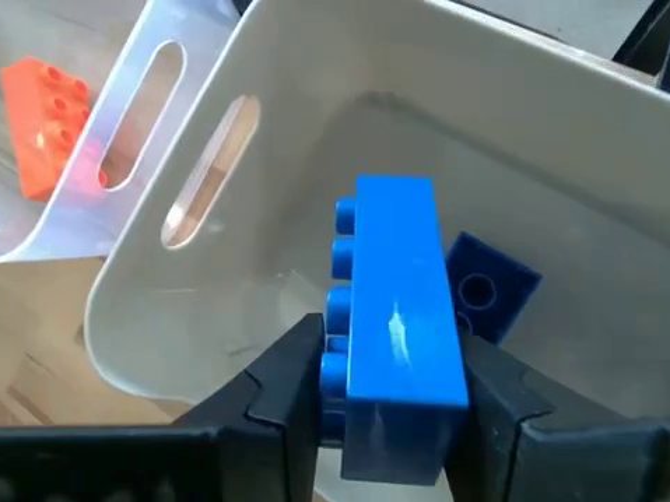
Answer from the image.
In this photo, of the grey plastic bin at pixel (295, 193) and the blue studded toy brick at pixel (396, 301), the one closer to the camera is the blue studded toy brick.
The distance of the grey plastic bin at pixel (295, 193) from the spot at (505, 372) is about 150 millimetres.
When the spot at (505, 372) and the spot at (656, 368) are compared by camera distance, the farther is the spot at (656, 368).
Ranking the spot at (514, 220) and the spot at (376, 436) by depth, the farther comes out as the spot at (514, 220).
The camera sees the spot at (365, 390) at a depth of 72 millimetres.
